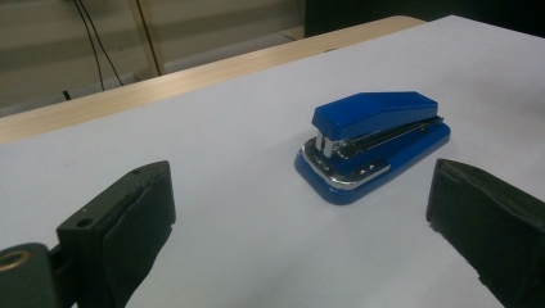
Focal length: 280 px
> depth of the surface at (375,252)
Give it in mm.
164 mm.
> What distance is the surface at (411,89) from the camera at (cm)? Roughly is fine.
30 cm.
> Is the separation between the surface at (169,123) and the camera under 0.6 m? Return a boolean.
True
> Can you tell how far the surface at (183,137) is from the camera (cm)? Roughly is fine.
24 cm.
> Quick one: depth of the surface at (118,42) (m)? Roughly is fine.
1.19 m.
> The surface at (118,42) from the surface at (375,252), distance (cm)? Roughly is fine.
137 cm.
